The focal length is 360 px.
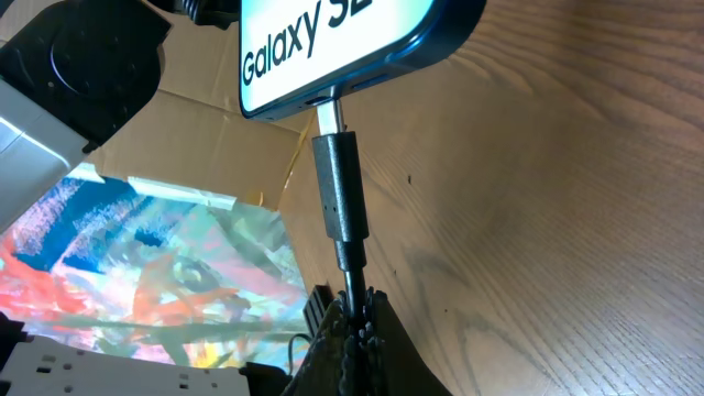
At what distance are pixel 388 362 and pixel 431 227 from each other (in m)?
0.36

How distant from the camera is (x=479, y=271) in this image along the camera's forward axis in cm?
34.5

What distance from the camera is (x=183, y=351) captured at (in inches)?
43.94

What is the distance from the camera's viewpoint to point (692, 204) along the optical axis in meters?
0.22

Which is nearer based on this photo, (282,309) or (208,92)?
(208,92)

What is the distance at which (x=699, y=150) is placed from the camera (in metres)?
0.22

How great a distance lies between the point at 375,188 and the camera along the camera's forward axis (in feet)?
1.77

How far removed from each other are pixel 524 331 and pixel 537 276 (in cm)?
4.7

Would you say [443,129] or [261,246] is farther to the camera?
[261,246]

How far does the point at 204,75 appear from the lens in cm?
72.6

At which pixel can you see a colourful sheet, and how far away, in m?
(165, 264), 0.933 m

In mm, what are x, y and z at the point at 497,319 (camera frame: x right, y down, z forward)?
(133, 110, 316)

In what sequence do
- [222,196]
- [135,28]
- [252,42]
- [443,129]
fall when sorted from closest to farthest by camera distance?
[252,42], [135,28], [443,129], [222,196]

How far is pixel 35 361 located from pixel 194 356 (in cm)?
99.5

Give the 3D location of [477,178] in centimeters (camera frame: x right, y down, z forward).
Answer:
(13.4, -1.8, 37.0)

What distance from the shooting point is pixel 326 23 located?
0.07m

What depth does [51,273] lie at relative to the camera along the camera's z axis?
844 mm

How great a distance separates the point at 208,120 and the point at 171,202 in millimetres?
234
